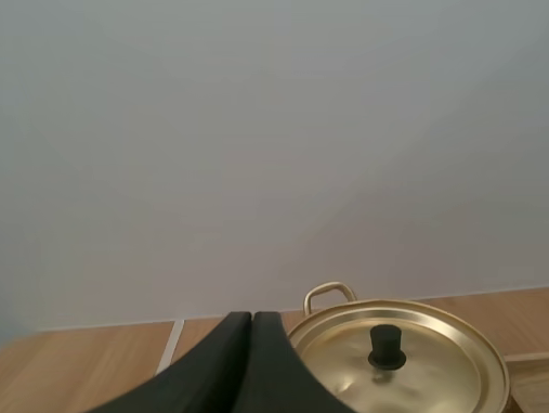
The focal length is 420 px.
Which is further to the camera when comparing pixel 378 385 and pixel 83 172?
pixel 83 172

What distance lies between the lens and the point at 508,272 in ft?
1.661

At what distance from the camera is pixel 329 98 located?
44.3 centimetres

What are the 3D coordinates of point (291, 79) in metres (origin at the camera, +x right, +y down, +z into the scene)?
(0.018, -0.130, 0.437)

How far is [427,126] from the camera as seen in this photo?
1.480 ft

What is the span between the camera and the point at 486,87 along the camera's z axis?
1.431ft

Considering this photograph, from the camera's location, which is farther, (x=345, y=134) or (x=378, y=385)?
(x=345, y=134)

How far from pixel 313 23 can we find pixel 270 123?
0.350ft

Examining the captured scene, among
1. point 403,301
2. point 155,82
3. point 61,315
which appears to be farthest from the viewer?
point 61,315

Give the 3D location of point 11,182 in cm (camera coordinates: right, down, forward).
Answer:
(-29.0, -2.6, 47.9)

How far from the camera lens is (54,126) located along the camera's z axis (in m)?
0.456

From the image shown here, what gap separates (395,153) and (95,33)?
0.329 metres

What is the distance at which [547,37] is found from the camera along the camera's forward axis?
41.8cm

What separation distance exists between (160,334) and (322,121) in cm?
31.4

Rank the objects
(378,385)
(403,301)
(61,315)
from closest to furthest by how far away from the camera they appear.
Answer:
(378,385), (403,301), (61,315)

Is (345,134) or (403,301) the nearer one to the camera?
(403,301)

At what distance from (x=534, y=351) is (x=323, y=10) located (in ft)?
1.311

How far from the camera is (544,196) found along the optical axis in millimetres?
474

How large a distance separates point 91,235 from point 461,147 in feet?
1.419

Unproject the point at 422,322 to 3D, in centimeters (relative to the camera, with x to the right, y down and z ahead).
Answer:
(13.0, 10.2, 36.1)

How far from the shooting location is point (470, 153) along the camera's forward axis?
1.507 feet

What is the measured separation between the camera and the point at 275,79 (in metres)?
0.437

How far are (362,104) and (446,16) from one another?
4.58 inches
